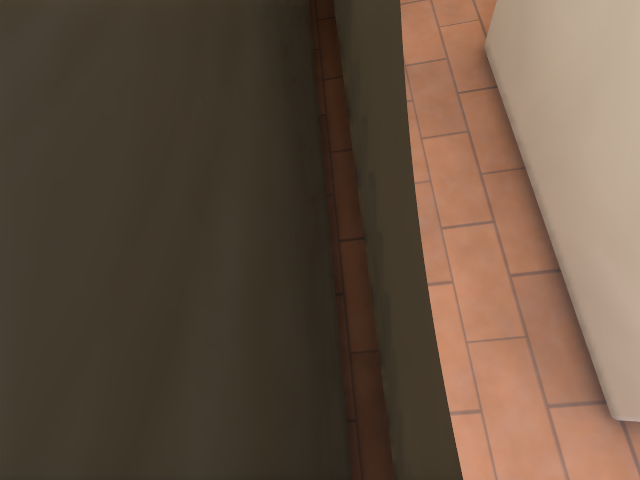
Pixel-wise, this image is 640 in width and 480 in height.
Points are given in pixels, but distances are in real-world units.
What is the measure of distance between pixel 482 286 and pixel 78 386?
83.8cm

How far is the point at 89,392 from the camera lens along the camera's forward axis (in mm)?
102

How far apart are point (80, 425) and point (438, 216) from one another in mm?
882

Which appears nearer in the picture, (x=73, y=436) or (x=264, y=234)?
(x=73, y=436)

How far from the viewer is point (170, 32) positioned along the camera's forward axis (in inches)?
7.10

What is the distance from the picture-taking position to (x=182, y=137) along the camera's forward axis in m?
0.179

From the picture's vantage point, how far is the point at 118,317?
118 mm

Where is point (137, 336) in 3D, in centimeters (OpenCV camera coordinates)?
(-6.0, 3.2, 12.6)

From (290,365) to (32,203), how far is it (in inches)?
10.94

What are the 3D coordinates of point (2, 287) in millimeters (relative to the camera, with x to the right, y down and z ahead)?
(-68, 10, 82)

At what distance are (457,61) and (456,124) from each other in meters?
0.221

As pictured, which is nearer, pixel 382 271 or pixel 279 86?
pixel 382 271

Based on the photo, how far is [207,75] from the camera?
0.730 feet

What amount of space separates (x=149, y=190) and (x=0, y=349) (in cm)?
7.7

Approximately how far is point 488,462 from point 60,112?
2.732 ft

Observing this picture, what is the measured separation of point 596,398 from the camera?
714 mm

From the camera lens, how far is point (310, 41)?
3.614 feet

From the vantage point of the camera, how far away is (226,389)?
0.193 meters

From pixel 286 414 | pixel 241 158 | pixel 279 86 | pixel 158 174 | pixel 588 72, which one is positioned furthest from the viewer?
pixel 588 72

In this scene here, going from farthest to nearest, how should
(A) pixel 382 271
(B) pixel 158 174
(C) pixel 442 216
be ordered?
1. (C) pixel 442 216
2. (B) pixel 158 174
3. (A) pixel 382 271

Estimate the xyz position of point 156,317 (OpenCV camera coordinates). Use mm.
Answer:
(-59, 28, 138)

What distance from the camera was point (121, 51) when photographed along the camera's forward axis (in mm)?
138

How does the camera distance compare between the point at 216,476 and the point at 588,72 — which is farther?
the point at 588,72
